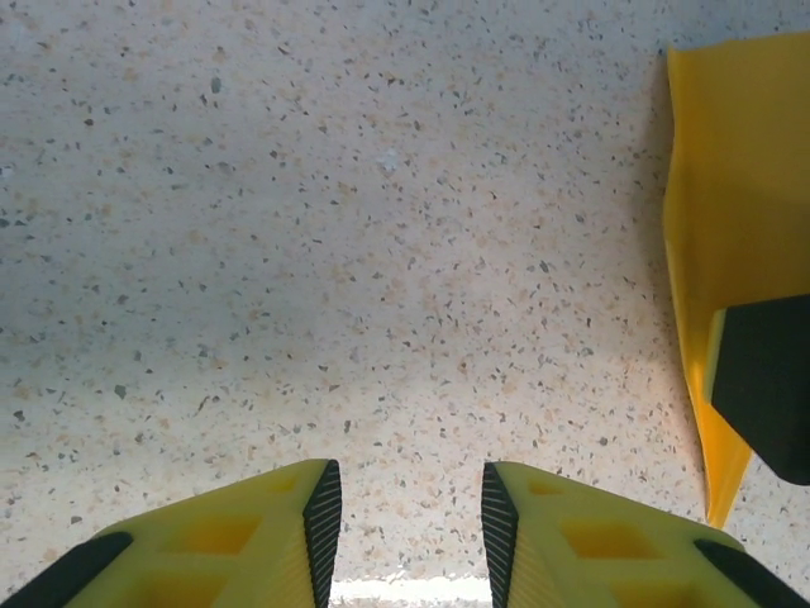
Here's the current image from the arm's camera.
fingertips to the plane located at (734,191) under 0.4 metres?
Yes.
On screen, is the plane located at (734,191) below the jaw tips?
No.
